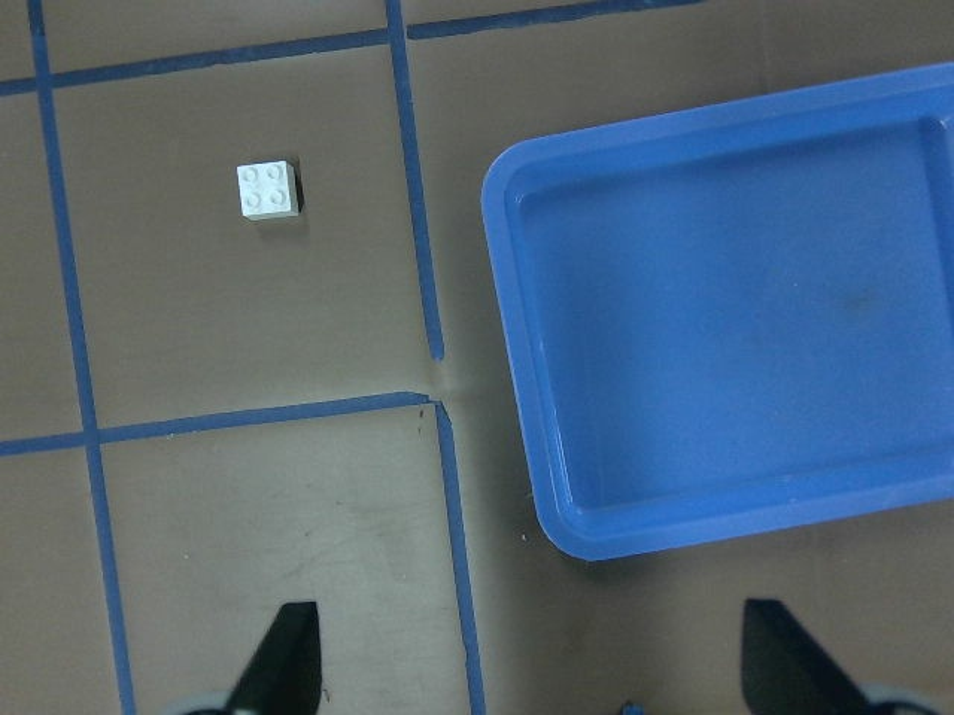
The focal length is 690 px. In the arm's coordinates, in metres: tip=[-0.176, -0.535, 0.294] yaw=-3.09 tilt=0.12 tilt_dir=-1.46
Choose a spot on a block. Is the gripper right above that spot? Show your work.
Block: pixel (266, 185)
Spot straight below the gripper: (507, 448)
Gap right in the picture ≈ -0.152 m
Gap up in the picture ≈ 0.174 m
Picture right, in the arm's axes = (cos(yaw), sin(yaw)) = (cos(-3.09), sin(-3.09)) = (-0.999, -0.052)
Picture up, in the arm's axes = (-sin(yaw), cos(yaw)) = (0.052, -0.999)
Move = gap right · picture right + gap up · picture up = -0.152 · (-0.999, -0.052) + 0.174 · (0.052, -0.999) = (0.161, -0.166) m
Target = tip + move = (-0.176, -0.535) + (0.161, -0.166) = (-0.015, -0.701) m
Distance to move = √(0.161² + (-0.166)²) = 0.231 m
Lined up (within 0.02 m)? 0.231 ≥ 0.02, so no
